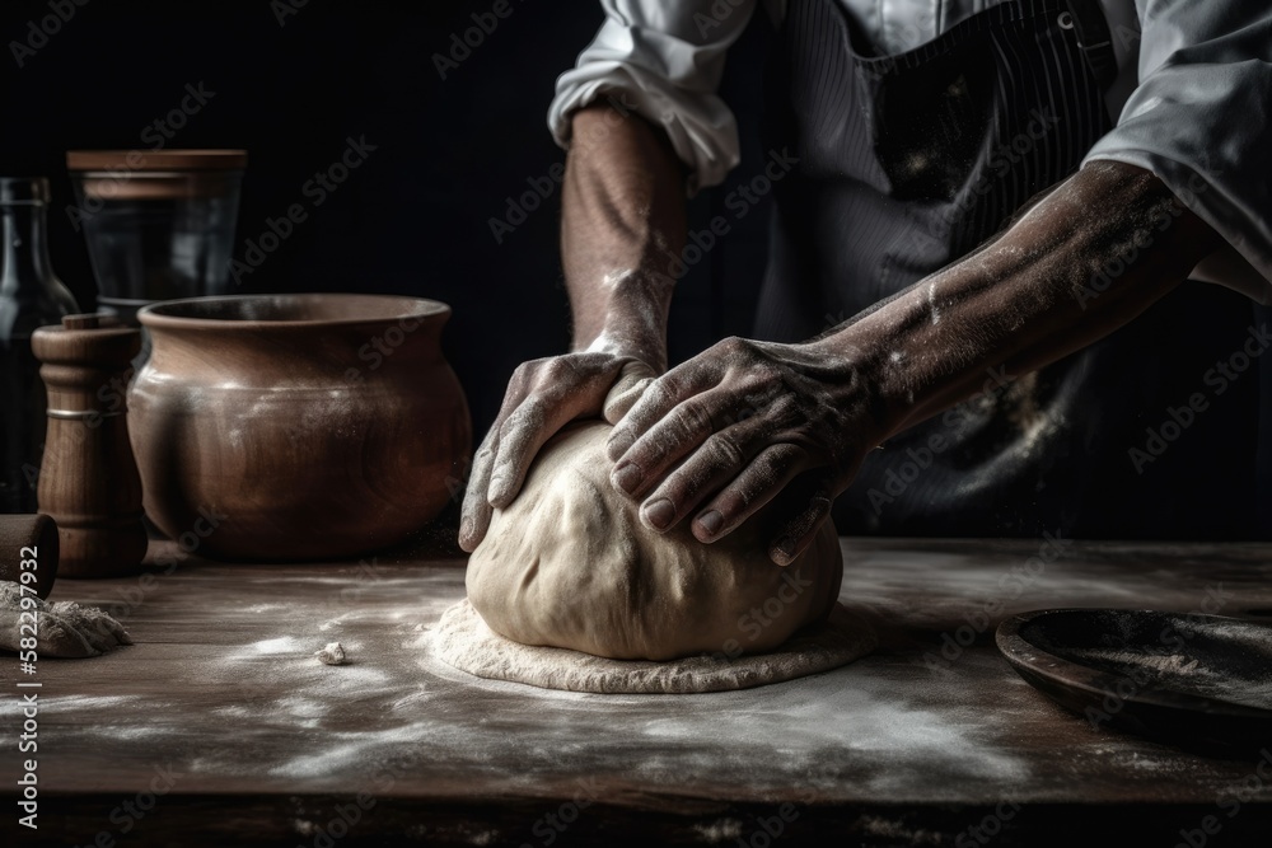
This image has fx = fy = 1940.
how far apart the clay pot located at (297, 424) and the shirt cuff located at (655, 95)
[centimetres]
42 cm
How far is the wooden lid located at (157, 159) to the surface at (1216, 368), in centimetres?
91 cm
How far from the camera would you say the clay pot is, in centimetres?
135 cm
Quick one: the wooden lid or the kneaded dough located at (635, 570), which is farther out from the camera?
the wooden lid
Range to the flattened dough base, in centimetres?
116 cm
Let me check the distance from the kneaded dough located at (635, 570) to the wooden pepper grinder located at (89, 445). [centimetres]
42 cm
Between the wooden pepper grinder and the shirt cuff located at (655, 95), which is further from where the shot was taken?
the shirt cuff
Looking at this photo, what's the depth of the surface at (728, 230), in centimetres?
204 cm
